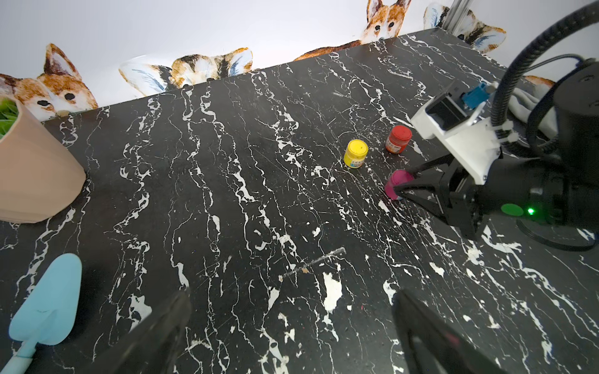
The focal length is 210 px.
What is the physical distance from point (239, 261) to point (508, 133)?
1.021 ft

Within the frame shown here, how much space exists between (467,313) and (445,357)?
262 mm

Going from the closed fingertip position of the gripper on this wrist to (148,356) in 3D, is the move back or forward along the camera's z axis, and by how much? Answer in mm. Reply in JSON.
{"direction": "back", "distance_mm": 29}

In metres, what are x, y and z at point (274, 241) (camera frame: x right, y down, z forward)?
(-0.027, 0.078, 0.294)

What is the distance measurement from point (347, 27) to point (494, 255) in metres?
0.579

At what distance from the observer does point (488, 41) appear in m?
0.601

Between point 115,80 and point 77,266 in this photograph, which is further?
point 115,80

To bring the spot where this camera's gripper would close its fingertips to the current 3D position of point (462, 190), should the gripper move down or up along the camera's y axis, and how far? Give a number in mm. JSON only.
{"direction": "up", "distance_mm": 43}

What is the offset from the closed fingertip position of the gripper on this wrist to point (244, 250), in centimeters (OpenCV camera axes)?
(-6.7, 3.7, 19.3)

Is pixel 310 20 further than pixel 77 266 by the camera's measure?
Yes

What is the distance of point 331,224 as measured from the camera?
0.308m

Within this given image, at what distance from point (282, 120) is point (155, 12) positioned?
308 millimetres

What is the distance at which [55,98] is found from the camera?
16.78 inches

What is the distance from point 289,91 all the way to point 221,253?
34.3 centimetres

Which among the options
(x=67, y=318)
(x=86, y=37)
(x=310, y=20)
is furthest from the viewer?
(x=310, y=20)

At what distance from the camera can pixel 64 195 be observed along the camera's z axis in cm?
30.7

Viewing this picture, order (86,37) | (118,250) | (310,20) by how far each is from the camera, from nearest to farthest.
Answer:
(118,250) < (86,37) < (310,20)

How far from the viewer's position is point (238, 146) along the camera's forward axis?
0.381m

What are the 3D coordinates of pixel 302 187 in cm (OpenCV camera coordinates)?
(1.5, 0.7, 34.0)

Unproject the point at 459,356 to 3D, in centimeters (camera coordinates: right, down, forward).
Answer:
(4.9, 4.8, 6.2)

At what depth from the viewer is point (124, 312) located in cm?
25.1

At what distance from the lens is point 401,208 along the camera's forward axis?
1.052 ft

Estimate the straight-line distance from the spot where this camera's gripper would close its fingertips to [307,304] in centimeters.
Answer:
18.5

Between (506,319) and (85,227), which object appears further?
(85,227)

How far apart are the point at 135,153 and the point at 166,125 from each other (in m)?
0.074

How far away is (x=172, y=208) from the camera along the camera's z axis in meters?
0.319

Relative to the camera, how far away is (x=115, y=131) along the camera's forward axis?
399 millimetres
